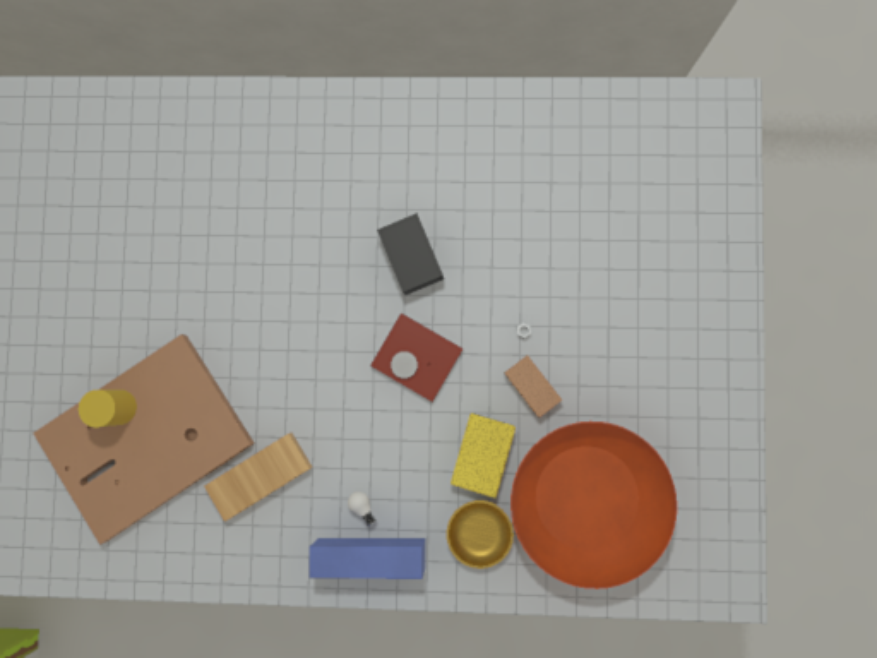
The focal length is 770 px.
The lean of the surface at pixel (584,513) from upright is 90 degrees.
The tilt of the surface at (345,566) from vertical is 90 degrees.
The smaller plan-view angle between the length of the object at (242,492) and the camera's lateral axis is 32 degrees.
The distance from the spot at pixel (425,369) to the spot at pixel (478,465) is 13.0 cm.
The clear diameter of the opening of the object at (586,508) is 18.2 cm.
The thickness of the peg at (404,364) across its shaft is 3.1 cm.
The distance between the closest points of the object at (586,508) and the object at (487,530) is 1.5 cm.
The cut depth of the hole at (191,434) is 1.4 cm.
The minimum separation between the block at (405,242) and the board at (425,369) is 2.2 cm.
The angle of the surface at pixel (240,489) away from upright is 90 degrees.
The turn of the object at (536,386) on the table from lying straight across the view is 53 degrees.
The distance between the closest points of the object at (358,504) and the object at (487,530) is 8.3 cm.
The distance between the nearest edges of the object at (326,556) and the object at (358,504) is 1.6 cm.
